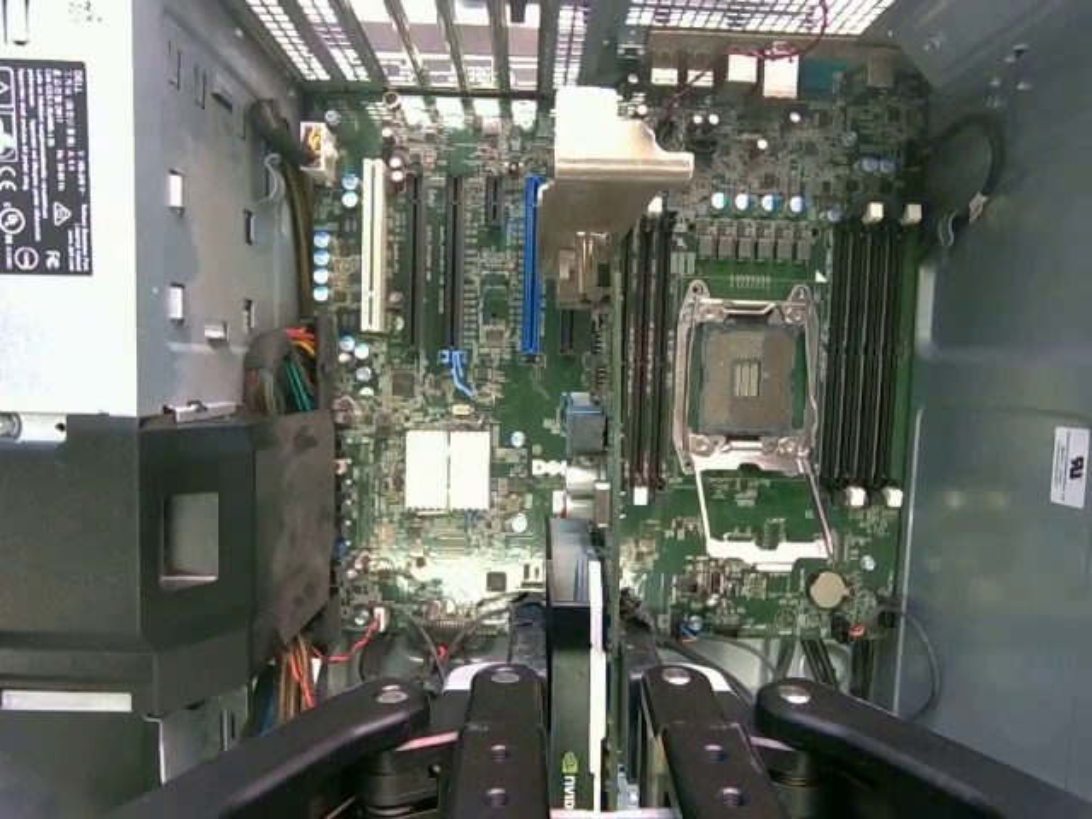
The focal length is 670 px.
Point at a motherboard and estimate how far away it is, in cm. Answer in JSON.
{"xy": [710, 413], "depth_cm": 35.8}
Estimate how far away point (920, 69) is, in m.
0.301
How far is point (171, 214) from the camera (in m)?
0.229
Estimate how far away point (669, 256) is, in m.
0.353
